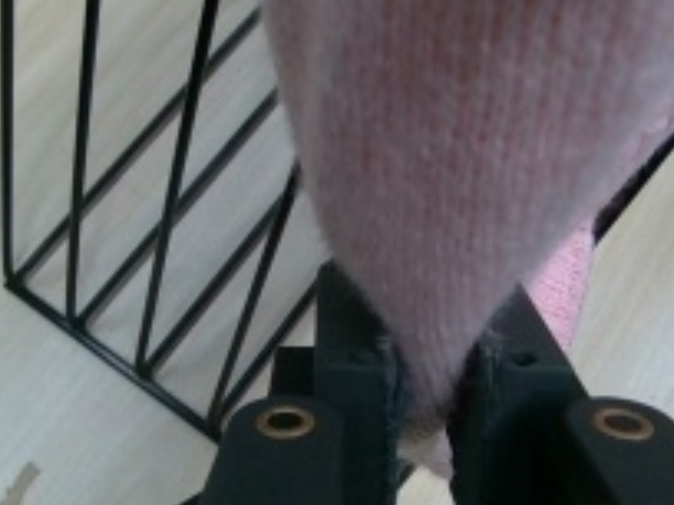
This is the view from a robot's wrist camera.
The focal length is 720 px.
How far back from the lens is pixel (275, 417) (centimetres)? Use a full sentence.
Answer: Along the camera's viewing axis, pixel (275, 417) is 7.6 cm out.
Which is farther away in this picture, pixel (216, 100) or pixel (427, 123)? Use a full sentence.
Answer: Of pixel (216, 100) and pixel (427, 123), the camera is farther from pixel (216, 100).
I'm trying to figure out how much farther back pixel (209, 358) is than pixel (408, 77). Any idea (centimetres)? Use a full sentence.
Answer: The front-to-back separation from pixel (408, 77) back to pixel (209, 358) is 19.6 cm.
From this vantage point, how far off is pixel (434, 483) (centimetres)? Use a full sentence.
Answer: In this image, the depth of pixel (434, 483) is roughly 25.4 cm.
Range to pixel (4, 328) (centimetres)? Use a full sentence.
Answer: Seen from the camera, pixel (4, 328) lies at a depth of 26.7 cm.
